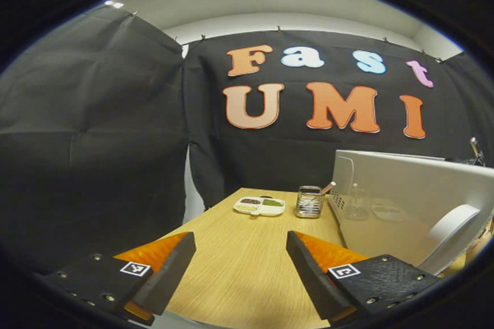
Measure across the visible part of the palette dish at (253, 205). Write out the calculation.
True size: about 16.8 cm
Opposite edges: (234, 205), (284, 207)
Size in the image = sqrt((284 - 234)^2 + (207 - 205)^2) = 50 px
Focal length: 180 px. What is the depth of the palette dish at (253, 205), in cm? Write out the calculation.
Distance = focal length * true size / size in the image = 180 * 16.8 / 50 = 60.5 cm
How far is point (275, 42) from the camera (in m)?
0.83
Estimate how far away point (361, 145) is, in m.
0.73
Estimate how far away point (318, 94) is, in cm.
77.9
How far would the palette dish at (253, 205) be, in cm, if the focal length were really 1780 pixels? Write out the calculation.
Distance = focal length * true size / size in the image = 1780 * 16.8 / 50 = 598.1 cm
